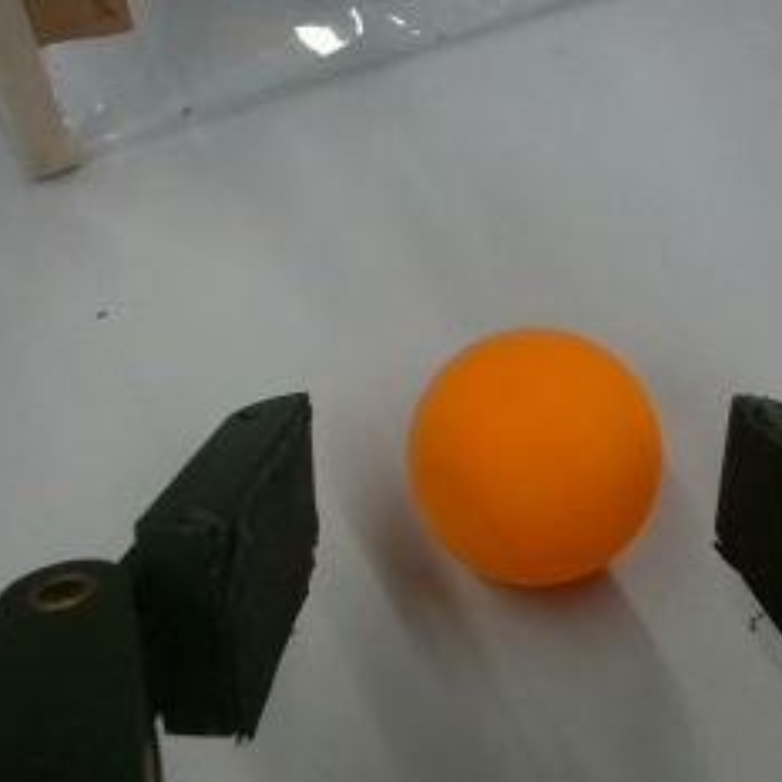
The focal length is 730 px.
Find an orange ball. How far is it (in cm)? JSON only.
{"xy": [535, 441], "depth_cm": 9.9}
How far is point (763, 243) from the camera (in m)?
0.16
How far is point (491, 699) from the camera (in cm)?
11.7
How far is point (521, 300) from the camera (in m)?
0.15
